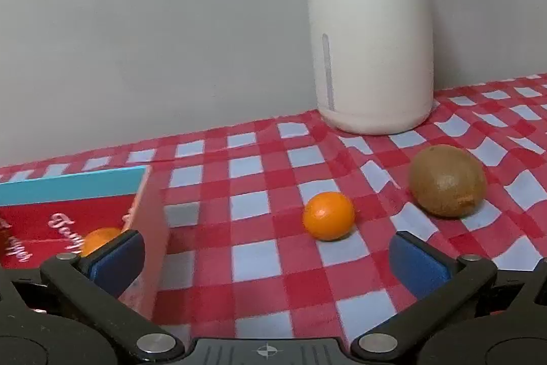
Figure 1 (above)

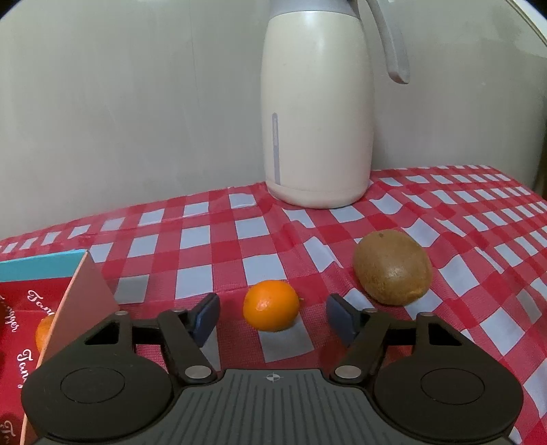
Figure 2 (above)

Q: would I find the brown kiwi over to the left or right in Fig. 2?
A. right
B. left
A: A
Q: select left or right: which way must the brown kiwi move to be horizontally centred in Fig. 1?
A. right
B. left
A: B
